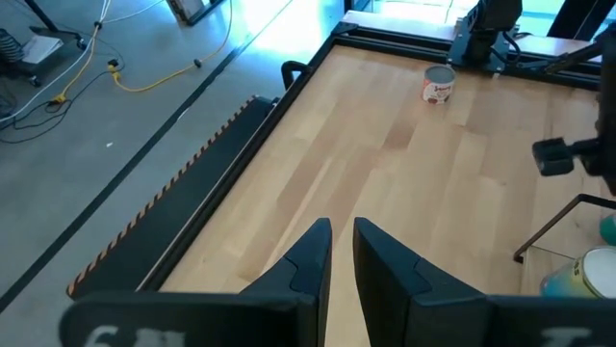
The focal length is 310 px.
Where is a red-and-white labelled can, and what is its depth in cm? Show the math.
Location: (439, 77)
Edges: (435, 103), (441, 66)
Span in the image = sqrt((441 - 435)^2 + (103 - 66)^2) = 37 px
True span: about 8.0 cm
Distance = focal length * true span / span in the image = 310 * 8.0 / 37 = 67.0 cm
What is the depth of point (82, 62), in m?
2.654
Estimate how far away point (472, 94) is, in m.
0.700
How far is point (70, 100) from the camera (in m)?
2.365
